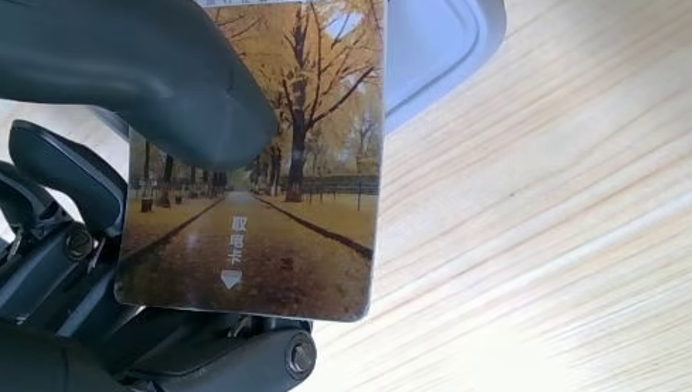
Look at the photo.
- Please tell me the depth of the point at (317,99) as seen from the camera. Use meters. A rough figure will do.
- ~0.12 m
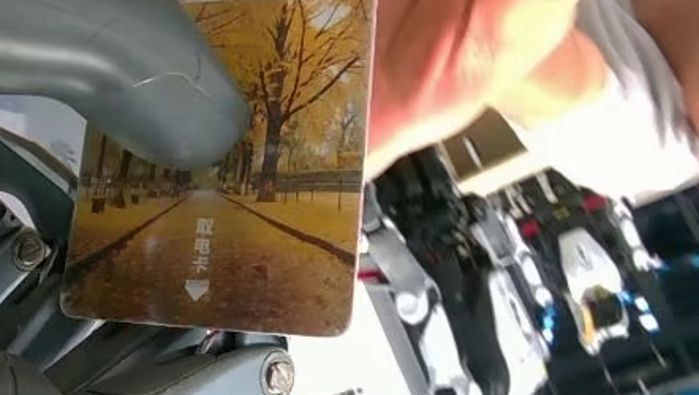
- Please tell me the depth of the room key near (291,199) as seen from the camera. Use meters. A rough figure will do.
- ~0.12 m
